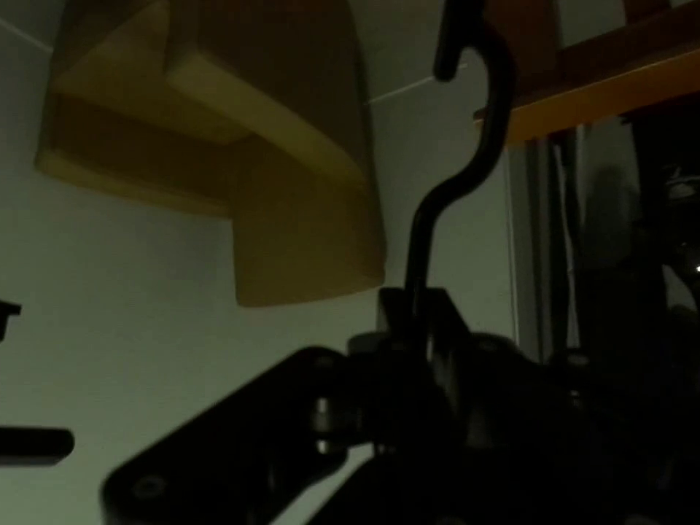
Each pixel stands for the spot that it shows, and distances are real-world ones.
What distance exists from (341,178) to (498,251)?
58.7 centimetres

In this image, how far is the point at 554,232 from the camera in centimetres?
199.5

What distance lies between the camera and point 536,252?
6.058ft

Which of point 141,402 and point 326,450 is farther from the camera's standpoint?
point 141,402

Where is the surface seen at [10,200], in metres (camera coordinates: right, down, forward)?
(-1.140, -0.208, 1.729)

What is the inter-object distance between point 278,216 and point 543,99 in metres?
1.638

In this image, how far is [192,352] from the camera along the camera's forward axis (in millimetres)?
2256

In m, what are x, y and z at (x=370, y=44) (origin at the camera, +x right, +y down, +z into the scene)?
(0.073, -0.815, 2.014)

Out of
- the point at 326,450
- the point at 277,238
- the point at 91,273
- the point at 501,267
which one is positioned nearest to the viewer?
the point at 326,450

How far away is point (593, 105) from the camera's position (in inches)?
23.43

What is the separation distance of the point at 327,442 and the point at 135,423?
2.123m

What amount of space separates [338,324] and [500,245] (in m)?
0.730

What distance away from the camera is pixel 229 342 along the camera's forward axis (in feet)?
7.708

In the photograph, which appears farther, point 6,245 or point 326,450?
point 6,245

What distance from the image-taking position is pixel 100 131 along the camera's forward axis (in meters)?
1.851

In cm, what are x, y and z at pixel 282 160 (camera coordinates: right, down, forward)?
(-27.1, -40.8, 213.2)

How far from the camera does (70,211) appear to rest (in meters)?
1.893

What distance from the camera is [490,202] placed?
175.7cm

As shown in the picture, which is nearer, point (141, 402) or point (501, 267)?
point (501, 267)

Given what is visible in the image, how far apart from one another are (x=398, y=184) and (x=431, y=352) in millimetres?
1894

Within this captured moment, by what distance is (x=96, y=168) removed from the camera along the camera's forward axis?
1821 mm

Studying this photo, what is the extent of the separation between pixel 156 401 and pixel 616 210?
1.997 m

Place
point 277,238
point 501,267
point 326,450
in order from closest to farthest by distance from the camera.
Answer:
point 326,450 < point 501,267 < point 277,238
